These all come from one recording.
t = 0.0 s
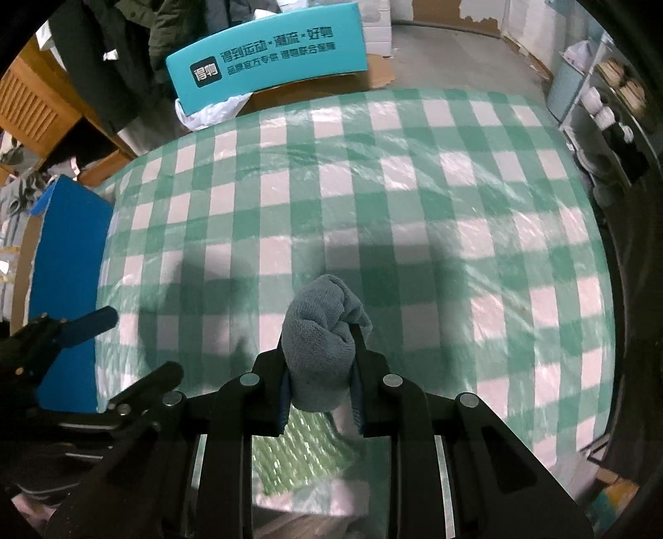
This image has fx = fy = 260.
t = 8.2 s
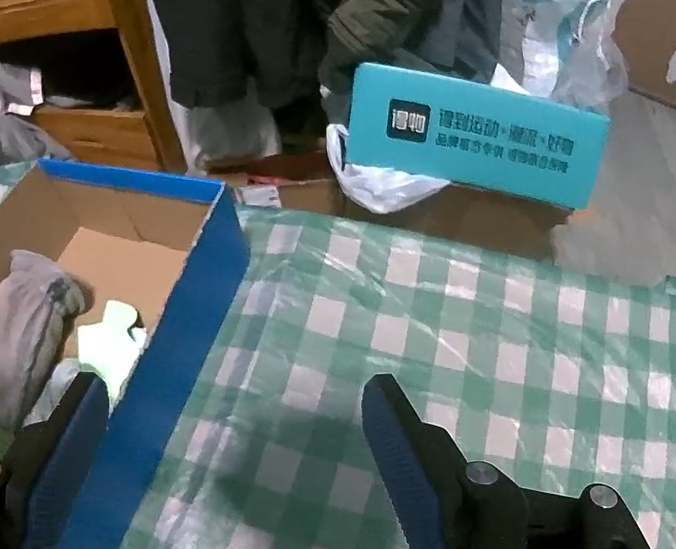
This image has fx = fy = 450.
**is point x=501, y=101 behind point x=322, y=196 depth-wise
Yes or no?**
no

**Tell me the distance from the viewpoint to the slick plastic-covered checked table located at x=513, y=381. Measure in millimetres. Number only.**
381

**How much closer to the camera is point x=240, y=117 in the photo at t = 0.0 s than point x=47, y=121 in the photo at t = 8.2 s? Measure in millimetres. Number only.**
609

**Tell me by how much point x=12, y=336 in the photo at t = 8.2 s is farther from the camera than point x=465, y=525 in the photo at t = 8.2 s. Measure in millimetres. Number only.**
248

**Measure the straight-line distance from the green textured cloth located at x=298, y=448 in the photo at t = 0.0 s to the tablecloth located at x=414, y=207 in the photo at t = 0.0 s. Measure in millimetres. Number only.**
216

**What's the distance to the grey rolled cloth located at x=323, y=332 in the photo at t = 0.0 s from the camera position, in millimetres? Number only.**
86

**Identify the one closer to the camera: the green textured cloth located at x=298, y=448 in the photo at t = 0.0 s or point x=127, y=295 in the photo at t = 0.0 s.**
green textured cloth located at x=298, y=448 in the photo at t = 0.0 s

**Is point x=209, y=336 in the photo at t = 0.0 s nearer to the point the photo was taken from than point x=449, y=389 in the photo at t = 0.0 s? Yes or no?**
no

